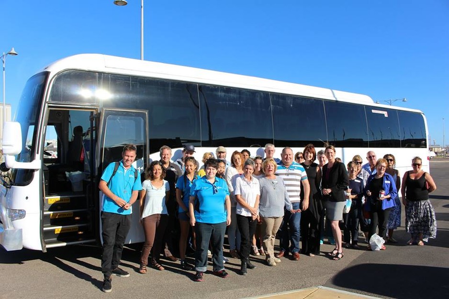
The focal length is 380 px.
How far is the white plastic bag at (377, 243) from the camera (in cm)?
730.5
